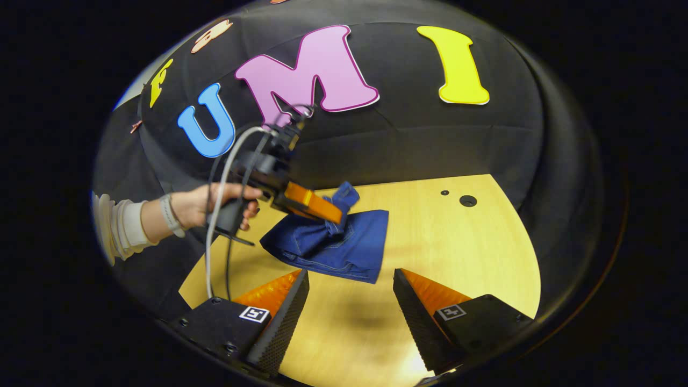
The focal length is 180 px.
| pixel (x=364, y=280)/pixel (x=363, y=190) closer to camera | Pixel (x=364, y=280) |
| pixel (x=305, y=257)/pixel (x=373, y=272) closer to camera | Pixel (x=373, y=272) |
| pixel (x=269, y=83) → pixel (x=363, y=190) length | 50.6 centimeters |
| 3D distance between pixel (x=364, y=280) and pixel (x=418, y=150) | 42.0 centimeters |
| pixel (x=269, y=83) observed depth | 35.6 centimeters |
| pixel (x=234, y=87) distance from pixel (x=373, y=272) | 73.0 centimeters |
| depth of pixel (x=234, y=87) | 36.1 centimeters |
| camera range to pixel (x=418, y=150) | 45.6 centimeters |
